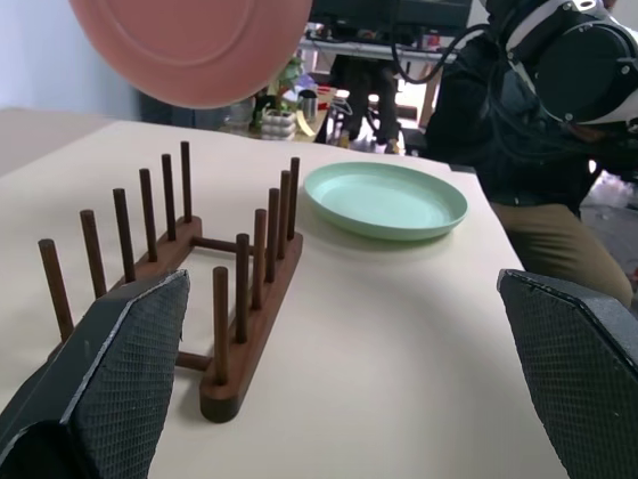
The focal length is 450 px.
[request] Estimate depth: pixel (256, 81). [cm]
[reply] It's roughly 33.7 centimeters from the lens.
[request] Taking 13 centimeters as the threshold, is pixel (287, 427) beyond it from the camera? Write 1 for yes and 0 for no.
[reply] 1
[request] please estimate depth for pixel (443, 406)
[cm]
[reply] Estimated at 28.5 centimeters.
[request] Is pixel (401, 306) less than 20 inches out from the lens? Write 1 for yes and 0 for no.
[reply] 1
